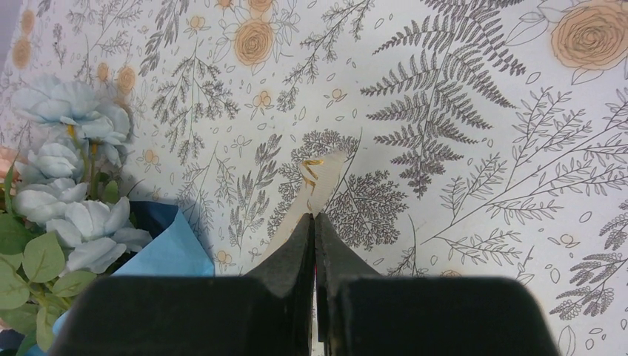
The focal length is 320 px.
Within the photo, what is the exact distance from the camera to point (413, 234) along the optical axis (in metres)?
0.23

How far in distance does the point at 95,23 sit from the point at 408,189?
382 mm

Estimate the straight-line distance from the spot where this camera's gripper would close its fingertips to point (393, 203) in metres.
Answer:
0.10

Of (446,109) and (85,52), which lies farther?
(85,52)

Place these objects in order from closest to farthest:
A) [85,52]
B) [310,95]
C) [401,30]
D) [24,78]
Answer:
[401,30] < [310,95] < [85,52] < [24,78]

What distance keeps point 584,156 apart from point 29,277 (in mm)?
402

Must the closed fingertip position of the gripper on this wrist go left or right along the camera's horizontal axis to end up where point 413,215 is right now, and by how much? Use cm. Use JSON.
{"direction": "right", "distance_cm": 6.9}

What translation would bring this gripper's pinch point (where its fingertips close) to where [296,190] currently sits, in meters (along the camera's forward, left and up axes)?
(0.110, 0.016, 0.011)

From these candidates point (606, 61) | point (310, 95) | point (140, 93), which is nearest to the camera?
point (606, 61)

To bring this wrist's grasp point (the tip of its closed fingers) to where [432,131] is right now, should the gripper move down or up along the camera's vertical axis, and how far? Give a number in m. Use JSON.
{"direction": "up", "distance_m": 0.053}

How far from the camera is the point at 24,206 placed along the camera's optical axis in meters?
0.25

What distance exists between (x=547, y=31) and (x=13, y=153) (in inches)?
16.64

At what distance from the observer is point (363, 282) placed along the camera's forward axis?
3.3 cm

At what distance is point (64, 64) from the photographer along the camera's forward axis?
0.38 m

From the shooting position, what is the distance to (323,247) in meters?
0.10

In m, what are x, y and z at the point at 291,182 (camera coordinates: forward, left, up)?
(0.262, 0.021, -0.001)

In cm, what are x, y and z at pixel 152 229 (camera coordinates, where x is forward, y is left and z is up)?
(31.3, 16.1, -4.7)

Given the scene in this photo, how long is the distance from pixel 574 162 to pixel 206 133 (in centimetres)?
27.8

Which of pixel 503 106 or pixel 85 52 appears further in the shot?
pixel 85 52

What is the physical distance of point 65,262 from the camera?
25.4 cm

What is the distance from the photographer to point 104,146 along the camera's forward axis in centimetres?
32.5

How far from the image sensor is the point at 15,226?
25.4 centimetres

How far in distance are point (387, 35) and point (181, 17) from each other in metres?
0.20

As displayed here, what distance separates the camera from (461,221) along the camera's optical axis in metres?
0.21

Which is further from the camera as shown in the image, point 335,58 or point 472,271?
point 335,58

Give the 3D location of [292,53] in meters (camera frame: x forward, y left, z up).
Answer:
(0.260, 0.020, 0.105)

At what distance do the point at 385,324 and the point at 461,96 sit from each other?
215 millimetres
